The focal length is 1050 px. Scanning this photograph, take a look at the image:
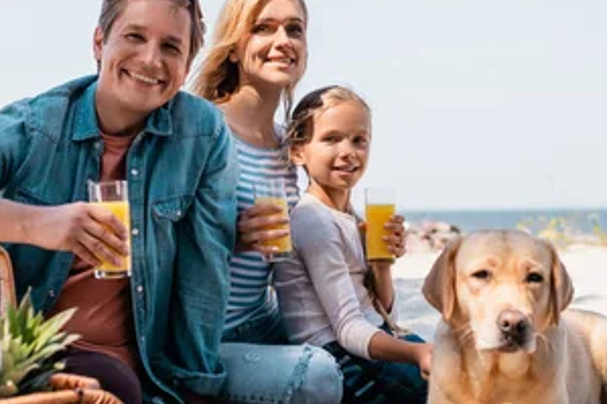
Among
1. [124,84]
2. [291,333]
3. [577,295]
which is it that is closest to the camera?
[124,84]

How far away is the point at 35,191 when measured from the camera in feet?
13.2

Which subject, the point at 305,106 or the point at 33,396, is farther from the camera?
the point at 305,106

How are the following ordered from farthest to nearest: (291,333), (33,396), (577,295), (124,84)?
(577,295) → (291,333) → (124,84) → (33,396)

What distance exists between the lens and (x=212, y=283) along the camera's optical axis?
425 centimetres

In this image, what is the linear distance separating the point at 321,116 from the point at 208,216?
0.75 metres

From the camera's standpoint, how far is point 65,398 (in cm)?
270

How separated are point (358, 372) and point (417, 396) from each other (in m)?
0.30

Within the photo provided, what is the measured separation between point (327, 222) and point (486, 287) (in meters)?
1.21

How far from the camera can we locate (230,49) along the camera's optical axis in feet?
16.4

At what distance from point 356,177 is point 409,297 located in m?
3.72

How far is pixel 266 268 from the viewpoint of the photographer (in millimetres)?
4827

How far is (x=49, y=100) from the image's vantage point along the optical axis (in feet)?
13.4

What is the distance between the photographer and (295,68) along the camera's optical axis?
492cm

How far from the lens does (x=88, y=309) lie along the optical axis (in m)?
4.07

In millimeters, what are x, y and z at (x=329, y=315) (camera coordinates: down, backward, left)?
(488, -4502, -114)

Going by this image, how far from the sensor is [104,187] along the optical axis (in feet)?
11.2

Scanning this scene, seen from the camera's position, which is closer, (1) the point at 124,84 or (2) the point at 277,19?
(1) the point at 124,84

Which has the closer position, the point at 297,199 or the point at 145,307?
the point at 145,307

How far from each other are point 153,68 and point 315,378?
141 centimetres

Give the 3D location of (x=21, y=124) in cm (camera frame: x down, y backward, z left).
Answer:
(-29, -399, 107)

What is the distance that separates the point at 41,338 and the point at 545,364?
1.71 meters

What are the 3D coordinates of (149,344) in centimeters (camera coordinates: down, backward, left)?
(56, -417, 61)
